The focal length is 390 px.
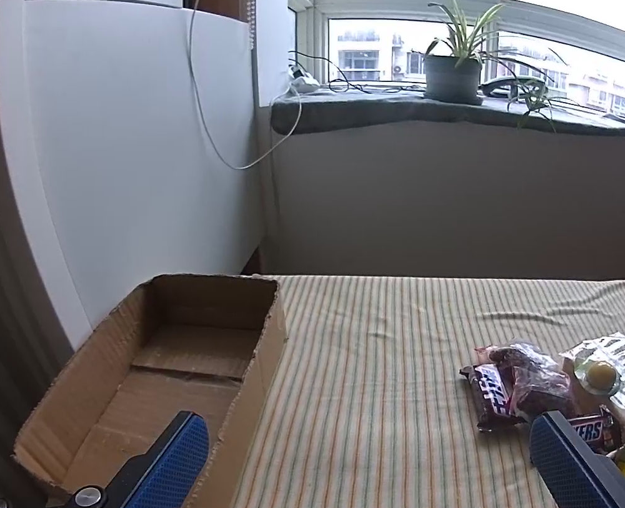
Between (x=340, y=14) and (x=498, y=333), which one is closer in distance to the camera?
(x=498, y=333)

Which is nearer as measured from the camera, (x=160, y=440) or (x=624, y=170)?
(x=160, y=440)

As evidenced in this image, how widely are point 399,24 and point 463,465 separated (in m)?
1.55

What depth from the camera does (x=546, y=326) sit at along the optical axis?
0.37 metres

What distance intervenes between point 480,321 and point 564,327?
10.3 centimetres

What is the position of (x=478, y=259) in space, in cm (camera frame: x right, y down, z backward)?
(39.5, 0.7, -86.3)

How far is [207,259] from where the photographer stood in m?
0.64

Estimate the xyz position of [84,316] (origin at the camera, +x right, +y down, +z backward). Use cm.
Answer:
(-22.6, 5.2, -32.6)

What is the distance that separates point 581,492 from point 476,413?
24.7 cm

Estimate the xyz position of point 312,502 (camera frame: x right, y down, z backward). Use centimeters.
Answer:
(-0.5, 16.7, -22.4)

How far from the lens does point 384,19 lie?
132.5 cm

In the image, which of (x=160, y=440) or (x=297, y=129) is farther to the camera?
(x=297, y=129)

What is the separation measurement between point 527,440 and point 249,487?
0.22 m

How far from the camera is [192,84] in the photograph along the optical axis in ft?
1.75

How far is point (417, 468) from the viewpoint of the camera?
0.782 ft

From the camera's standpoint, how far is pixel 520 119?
27.98 inches

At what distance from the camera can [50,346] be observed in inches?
12.18

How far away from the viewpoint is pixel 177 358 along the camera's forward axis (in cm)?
36.5

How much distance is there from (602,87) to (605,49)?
0.610ft

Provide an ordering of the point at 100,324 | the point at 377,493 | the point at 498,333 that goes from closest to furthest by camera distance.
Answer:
the point at 377,493 → the point at 100,324 → the point at 498,333

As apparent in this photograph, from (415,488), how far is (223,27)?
0.73 metres

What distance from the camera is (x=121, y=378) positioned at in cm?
33.9

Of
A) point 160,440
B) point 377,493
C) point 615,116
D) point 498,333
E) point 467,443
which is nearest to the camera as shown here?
point 160,440
